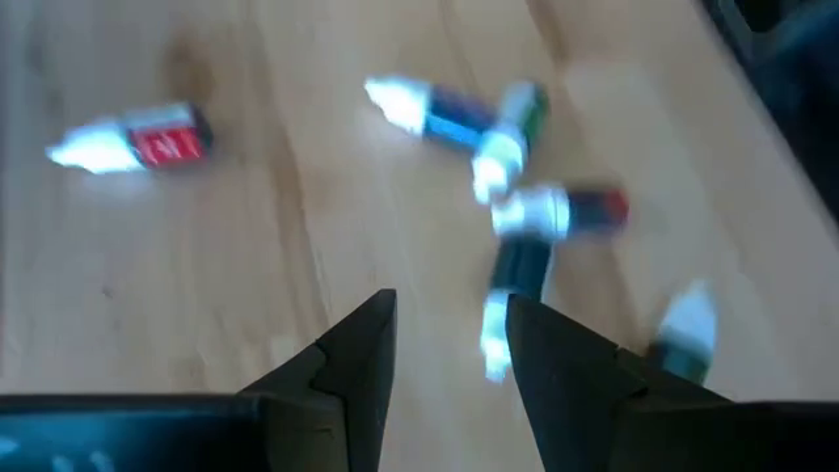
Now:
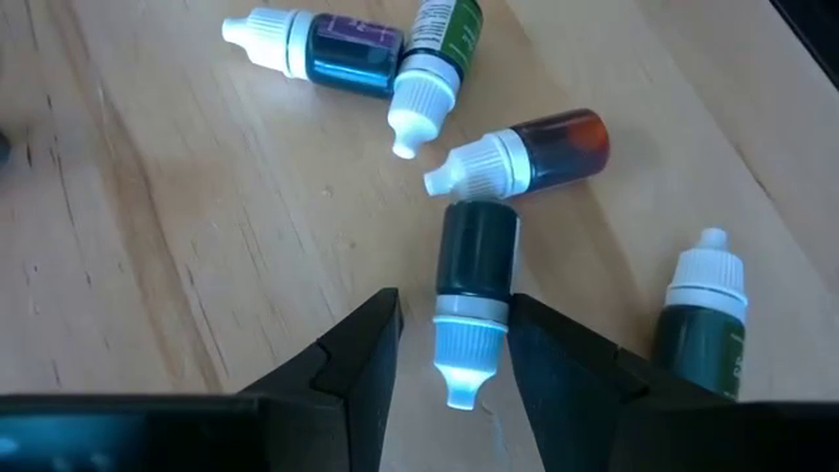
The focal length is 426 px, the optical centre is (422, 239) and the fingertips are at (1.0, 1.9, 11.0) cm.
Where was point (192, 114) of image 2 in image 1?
[335, 143]
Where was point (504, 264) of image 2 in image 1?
[539, 282]
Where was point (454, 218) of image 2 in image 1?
[508, 245]
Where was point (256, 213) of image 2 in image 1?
[370, 217]
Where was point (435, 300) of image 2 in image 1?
[485, 301]
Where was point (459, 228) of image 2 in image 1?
[512, 253]
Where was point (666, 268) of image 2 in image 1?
[660, 304]
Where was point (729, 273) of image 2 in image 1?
[705, 314]
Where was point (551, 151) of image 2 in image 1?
[586, 211]
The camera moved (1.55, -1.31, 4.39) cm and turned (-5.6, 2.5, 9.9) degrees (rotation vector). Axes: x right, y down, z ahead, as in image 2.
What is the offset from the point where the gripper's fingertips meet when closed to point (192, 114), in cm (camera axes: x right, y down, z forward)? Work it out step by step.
Same point in image 1: (335, 143)
Lens distortion: small
Corrected for the turn = (335, 143) rotated by (5.6, -2.5, -9.9) degrees = (293, 116)
Parallax in x = 293 - 192 = 101 px
Pixels from centre = 293 - 422 = -129 px
Depth = (focal length * move right - pixels from centre * move ahead) / parallax = (426 * 1.55 - (-129) * 4.39) / 101 = (660.3 - (-566.31)) / 101 = 1226.61 / 101 = 12.1 cm
Right of the camera = (x - centre x) * depth / focal length = (192 - 422) * 12.1 / 426 = -6.5 cm
Down from the camera = (y - centre y) * depth / focal length = (114 - 239) * 12.1 / 426 = -3.6 cm
Offset = (right, down, depth) - fingertips = (-6.5, -3.6, 12.1) - (1.0, 1.9, 11.0) = (-7.5, -5.5, 1.1) cm
Between the fingers? no
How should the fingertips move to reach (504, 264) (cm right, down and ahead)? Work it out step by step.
Same point in image 1: (539, 282)
Lens distortion: small
Corrected for the turn = (539, 282) rotated by (5.6, -2.5, -9.9) degrees = (521, 221)
Parallax in y = 221 - 264 = -43 px
Pixels from centre = 221 - 239 = -18 px
Depth = (focal length * move down - pixels from centre * move ahead) / parallax = (426 * (-1.31) - (-18) * 4.39) / (-43) = (-558.06 - (-79.02)) / (-43) = -479.04 / (-43) = 11.1 cm
Right of the camera = (x - centre x) * depth / focal length = (504 - 422) * 11.1 / 426 = 2.1 cm
Down from the camera = (y - centre y) * depth / focal length = (264 - 239) * 11.1 / 426 = 0.7 cm
Offset = (right, down, depth) - fingertips = (2.1, 0.7, 11.1) - (1.0, 1.9, 11.0) = (1.1, -1.2, 0.1) cm
Between the fingers? maybe
